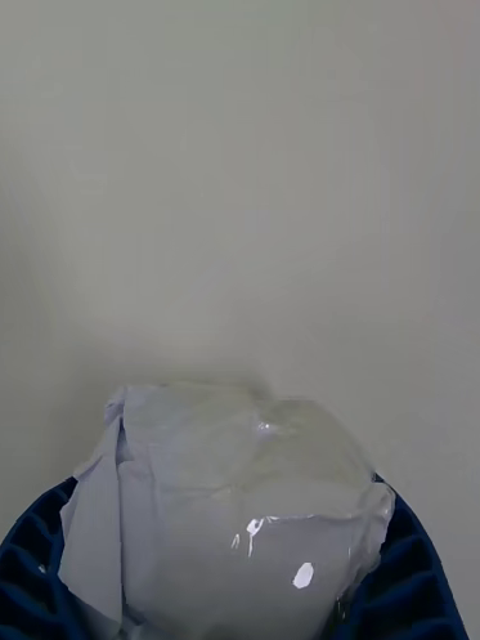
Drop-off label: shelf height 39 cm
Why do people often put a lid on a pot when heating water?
A lid keeps heat in, so the water boils sooner.
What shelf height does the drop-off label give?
The label gives a shelf height of 39 cm.
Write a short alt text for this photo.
A crumpled white and clear, shiny item sits between two blue gripper fingers against a plain pale background.
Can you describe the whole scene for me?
A plain, pale grey surface fills most of the view. At the bottom, a wrinkled white item with a glossy, see-through part sits between two dark blue ribbed fingers.
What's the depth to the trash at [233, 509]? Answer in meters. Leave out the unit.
0.09
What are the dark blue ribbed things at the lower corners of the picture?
They look like the fingers of the gripper.
